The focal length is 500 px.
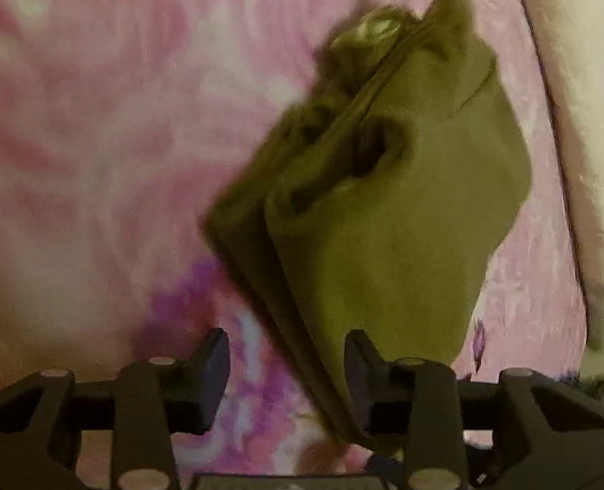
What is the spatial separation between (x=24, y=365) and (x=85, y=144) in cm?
7.6

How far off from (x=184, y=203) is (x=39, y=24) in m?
0.086

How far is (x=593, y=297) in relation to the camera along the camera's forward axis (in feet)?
3.353

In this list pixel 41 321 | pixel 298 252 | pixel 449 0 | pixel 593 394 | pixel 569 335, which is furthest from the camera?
pixel 569 335

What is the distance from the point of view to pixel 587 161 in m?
0.763

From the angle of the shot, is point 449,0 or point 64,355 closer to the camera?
point 64,355

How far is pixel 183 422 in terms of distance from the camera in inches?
3.71

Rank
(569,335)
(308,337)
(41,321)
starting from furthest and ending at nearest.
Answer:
(569,335) → (308,337) → (41,321)

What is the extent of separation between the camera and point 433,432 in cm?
7.5

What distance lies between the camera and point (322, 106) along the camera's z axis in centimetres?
23.5

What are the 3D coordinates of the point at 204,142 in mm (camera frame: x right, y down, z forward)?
(-39, -41, 192)

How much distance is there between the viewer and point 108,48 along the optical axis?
0.156 meters

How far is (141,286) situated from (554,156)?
31.07 inches

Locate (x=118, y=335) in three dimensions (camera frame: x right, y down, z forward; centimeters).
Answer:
(-6.5, 3.3, 16.7)

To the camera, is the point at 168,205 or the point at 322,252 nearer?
the point at 168,205

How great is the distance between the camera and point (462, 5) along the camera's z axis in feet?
0.883

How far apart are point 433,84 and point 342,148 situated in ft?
0.239

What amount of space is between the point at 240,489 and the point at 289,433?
7.42 inches

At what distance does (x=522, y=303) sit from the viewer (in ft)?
1.969

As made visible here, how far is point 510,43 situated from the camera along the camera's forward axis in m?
0.567

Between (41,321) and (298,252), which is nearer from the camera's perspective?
(41,321)

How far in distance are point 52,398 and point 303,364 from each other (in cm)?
16.8

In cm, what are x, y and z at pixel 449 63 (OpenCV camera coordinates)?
(8.4, -10.1, 25.8)
